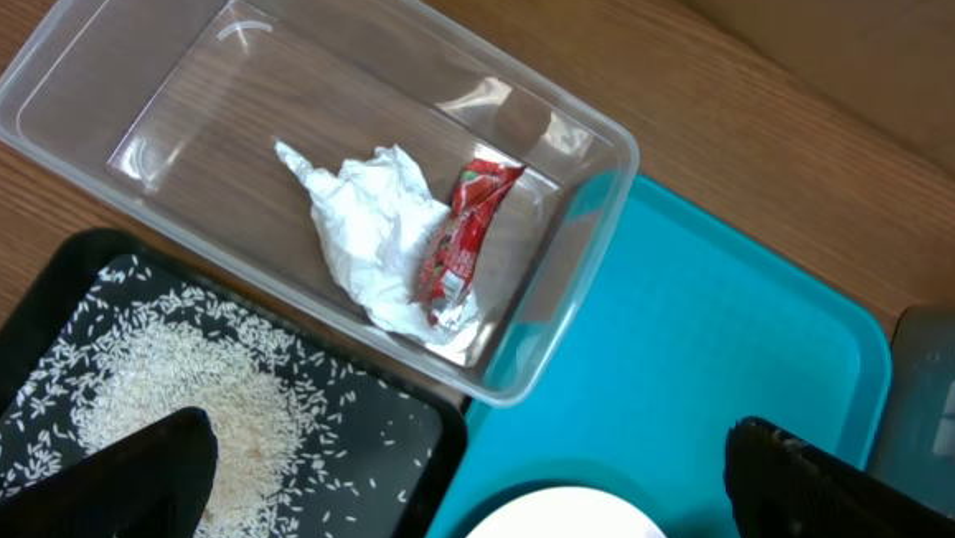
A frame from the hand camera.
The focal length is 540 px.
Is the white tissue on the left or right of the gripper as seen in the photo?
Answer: left
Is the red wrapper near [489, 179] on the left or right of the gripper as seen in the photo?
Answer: right
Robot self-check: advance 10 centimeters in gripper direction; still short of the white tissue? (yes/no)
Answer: yes
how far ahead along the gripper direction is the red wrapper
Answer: 30.4 centimeters
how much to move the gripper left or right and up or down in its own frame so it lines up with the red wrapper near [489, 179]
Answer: 1.0 centimeters right; 5.4 centimeters down
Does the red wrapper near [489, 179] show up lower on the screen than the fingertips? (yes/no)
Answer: no
